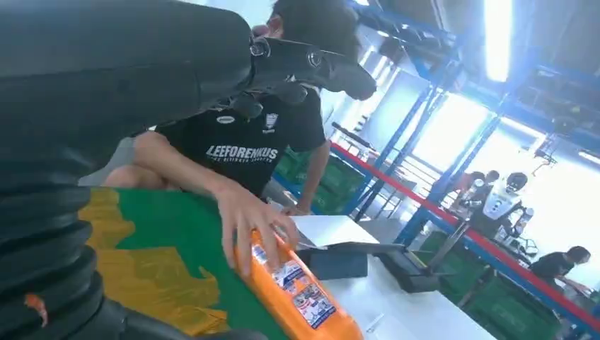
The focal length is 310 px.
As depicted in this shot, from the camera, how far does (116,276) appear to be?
1.204 ft

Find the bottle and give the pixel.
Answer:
(301, 297)

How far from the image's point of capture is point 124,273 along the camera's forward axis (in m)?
0.377

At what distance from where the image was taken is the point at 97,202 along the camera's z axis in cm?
44.8
